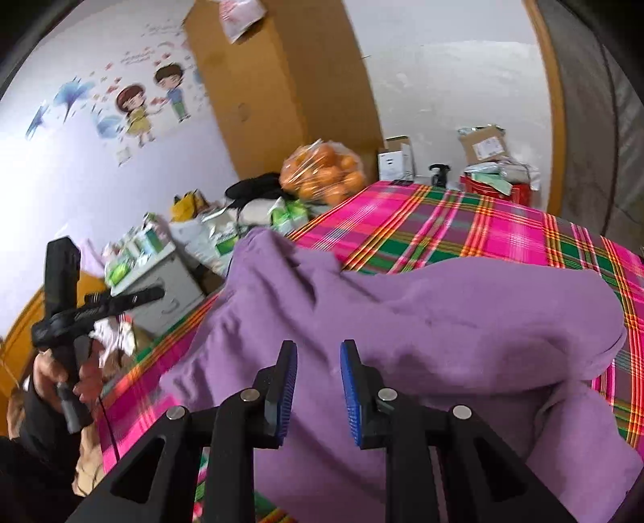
depth of the spot at pixel (485, 311)
[metres]
0.186 metres.

is the spot at pixel (117, 215) closer than 2 metres to the camera
Yes.

Checking: how far is the spot at pixel (252, 169) from my camera right now? [metres]
1.373 metres.

Where along the depth axis is the spot at pixel (181, 395), counting from the camera? [metres]
0.202 metres.

Does the spot at pixel (372, 324) lie farther from the camera than the spot at pixel (454, 334)?
Yes.

What's the straight distance from the spot at pixel (117, 215) over to the spot at pixel (454, 334)? [metres]
1.660 metres.

Depth estimate for the spot at pixel (251, 426), please. [metres]
0.067 metres.

Kindly provide the distance between the spot at pixel (181, 395) and the spot at pixel (485, 311). [metres]
0.301 metres.

